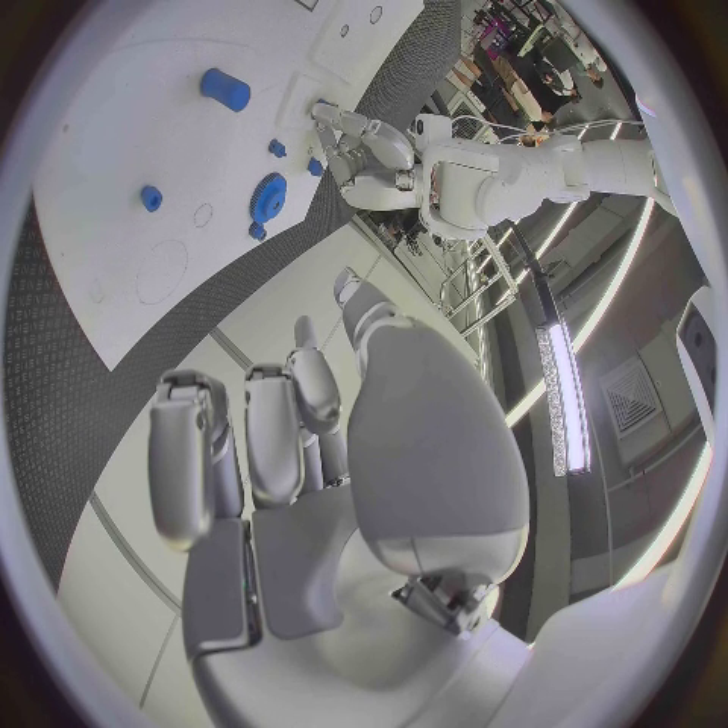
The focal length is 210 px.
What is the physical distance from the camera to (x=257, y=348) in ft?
3.51

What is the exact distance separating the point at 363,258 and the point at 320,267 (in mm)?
290

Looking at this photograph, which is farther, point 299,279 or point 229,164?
point 299,279

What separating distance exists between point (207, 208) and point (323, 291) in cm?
106.4

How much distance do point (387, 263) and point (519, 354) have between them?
2.25 meters

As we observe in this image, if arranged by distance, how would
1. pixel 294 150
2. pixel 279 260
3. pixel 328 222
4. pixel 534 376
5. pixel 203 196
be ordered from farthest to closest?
pixel 534 376 → pixel 328 222 → pixel 279 260 → pixel 294 150 → pixel 203 196

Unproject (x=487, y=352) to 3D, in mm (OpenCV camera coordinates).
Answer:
(1754, -123, 2401)

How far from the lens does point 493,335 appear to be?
266.2cm

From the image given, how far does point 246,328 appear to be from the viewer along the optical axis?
1039 mm

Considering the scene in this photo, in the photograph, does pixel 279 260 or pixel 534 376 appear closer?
pixel 279 260

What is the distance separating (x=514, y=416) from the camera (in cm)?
126.3

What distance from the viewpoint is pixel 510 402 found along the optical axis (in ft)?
6.86

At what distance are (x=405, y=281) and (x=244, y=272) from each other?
111.3 centimetres

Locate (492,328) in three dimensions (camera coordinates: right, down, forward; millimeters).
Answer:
(2072, -437, 2699)

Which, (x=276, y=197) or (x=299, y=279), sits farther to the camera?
(x=299, y=279)

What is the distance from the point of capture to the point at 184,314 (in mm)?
221

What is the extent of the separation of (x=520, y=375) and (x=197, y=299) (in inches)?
117.16

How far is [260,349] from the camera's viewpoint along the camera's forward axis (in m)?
1.08

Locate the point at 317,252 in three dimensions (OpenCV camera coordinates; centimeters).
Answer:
(-23.2, -54.1, 115.5)

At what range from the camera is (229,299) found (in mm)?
329

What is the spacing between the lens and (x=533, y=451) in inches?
62.44

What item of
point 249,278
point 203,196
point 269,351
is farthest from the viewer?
point 269,351

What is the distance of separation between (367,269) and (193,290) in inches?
46.94
